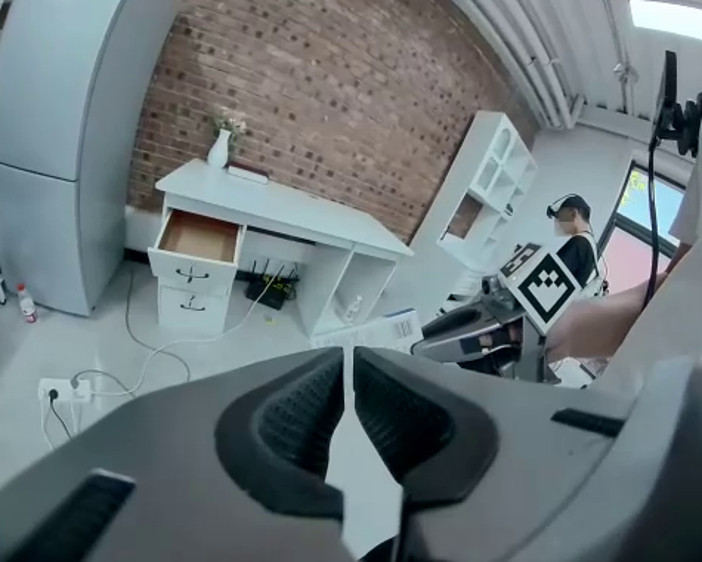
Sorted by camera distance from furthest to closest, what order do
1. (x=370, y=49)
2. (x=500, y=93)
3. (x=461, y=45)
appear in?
(x=500, y=93) > (x=461, y=45) > (x=370, y=49)

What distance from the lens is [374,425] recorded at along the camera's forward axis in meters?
0.100

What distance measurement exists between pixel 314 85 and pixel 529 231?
2.726 meters

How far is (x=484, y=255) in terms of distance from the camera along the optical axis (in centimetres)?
245.6

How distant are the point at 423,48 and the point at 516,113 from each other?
1580mm

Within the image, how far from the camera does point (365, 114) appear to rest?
1.287 meters

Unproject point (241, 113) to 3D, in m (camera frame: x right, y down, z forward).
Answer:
(-0.619, -0.903, 0.938)

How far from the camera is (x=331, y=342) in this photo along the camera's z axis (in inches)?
10.85

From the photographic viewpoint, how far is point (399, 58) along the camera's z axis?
1086 mm

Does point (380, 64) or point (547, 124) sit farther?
point (547, 124)

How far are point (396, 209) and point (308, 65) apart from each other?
1344mm

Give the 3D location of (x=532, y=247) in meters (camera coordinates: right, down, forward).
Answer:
(0.215, -0.031, 0.219)

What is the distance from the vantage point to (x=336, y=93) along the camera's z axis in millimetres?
1128

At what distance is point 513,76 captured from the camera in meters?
1.436

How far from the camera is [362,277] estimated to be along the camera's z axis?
1.554 m

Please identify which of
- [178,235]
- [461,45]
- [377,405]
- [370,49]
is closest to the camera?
[377,405]

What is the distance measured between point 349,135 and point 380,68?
540 mm

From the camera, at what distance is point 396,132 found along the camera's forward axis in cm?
145.3

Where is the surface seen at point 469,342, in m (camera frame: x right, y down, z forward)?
(0.131, 0.072, 0.234)

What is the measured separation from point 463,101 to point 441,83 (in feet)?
1.063

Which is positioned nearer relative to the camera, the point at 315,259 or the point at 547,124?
the point at 315,259

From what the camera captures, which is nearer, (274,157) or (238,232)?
(238,232)

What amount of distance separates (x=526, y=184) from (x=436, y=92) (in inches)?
63.63
